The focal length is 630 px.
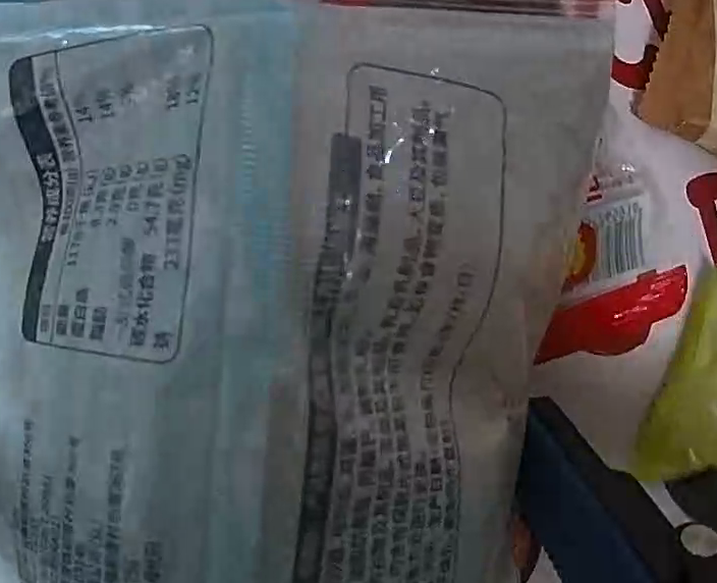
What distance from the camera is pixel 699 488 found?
0.110m

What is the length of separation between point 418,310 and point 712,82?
10.3 centimetres

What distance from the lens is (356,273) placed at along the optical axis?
81 millimetres

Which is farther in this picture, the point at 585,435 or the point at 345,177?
the point at 585,435

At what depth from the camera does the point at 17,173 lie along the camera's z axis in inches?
3.04

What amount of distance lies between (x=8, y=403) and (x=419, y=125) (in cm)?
7.0

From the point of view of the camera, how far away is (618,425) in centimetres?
12.5

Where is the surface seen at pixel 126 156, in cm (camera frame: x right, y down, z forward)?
(-3.0, -1.8, 7.6)

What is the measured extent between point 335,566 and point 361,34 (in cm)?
7.2

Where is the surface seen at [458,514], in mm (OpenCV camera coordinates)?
(16, 33, 89)

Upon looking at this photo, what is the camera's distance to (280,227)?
77 millimetres

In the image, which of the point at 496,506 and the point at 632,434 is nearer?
the point at 496,506

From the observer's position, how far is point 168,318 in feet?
0.251

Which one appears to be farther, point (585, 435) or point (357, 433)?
point (585, 435)

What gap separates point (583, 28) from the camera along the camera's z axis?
0.095 m

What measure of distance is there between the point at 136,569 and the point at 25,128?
0.206ft

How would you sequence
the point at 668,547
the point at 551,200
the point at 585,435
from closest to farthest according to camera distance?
1. the point at 668,547
2. the point at 551,200
3. the point at 585,435

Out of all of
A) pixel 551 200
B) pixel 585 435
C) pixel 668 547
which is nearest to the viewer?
pixel 668 547

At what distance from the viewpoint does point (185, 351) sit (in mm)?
77

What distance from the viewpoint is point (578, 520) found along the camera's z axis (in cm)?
8.7

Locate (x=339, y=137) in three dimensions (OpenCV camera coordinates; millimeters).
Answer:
(-2, -19, 78)
